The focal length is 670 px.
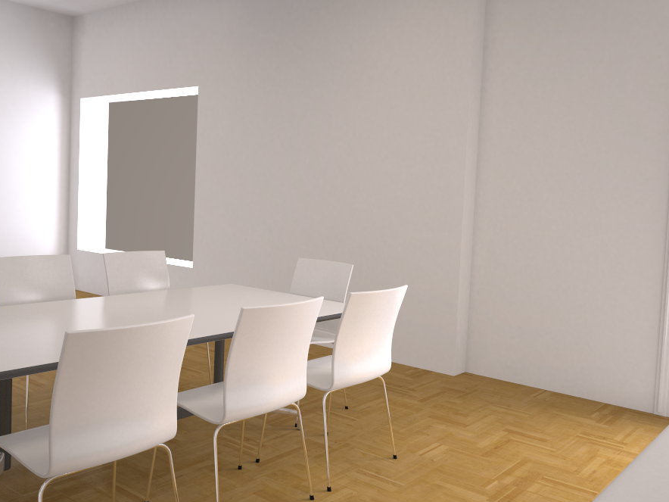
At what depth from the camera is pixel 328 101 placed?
5964 millimetres

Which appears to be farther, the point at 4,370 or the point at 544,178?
the point at 544,178

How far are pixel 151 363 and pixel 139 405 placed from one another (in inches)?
6.0

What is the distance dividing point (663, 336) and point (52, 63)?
24.9 feet

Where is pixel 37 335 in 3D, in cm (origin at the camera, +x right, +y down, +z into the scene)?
(-125, 35, 286)

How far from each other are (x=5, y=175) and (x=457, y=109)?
18.9ft

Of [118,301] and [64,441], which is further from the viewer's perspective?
[118,301]

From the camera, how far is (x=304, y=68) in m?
6.12

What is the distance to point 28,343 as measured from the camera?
2.70 meters

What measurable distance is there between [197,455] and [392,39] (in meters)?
3.64

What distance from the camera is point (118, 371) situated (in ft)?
7.14

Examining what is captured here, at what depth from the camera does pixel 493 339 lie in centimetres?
522

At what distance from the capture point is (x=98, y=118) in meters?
8.76

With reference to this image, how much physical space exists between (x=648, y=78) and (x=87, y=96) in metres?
6.62

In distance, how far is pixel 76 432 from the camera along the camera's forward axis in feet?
7.00

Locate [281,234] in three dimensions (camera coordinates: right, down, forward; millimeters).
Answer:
(-507, -159, 6388)

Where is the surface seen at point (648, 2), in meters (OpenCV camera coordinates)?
(2.10, -1.66, 4.41)

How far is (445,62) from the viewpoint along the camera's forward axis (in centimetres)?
520

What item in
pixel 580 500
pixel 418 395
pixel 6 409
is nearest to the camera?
pixel 6 409

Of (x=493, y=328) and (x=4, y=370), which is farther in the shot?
(x=493, y=328)

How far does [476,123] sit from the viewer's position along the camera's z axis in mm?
5196

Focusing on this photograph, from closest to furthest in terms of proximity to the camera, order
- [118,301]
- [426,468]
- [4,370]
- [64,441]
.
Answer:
[64,441]
[4,370]
[426,468]
[118,301]

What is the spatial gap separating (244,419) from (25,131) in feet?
22.4
